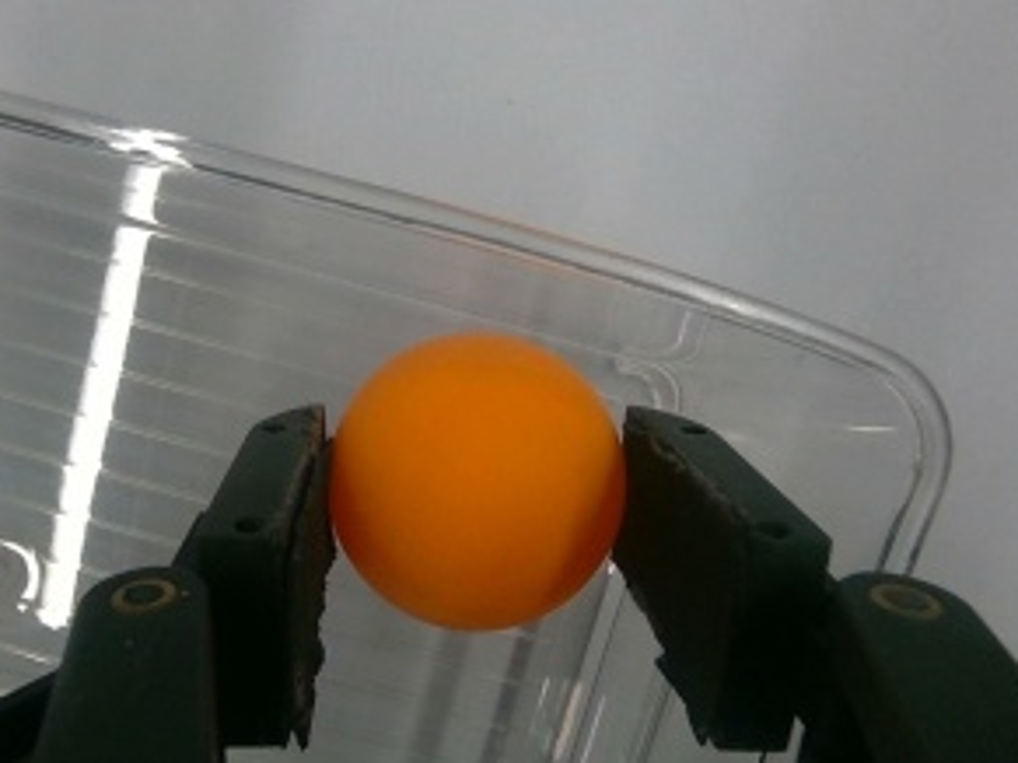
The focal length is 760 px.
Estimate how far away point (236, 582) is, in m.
0.067
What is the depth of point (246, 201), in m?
0.153
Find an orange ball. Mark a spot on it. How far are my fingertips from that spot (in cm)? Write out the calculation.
Where the fingertips would meet: at (474, 470), depth ~ 11.4 cm
Orange ball: at (477, 463), depth ~ 7.9 cm
Ahead = object depth - fingertip depth = 7.9 - 11.4 = -3.5 cm
Right of the fingertips ~ -0.2 cm
Down from the fingertips ~ -0.3 cm
Total distance = sqrt(ahead**2 + right**2 + down**2) = sqrt((-3.5)**2 + (-0.2)**2 + (-0.3)**2) = 3.5 cm
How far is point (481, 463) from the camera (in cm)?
7.9
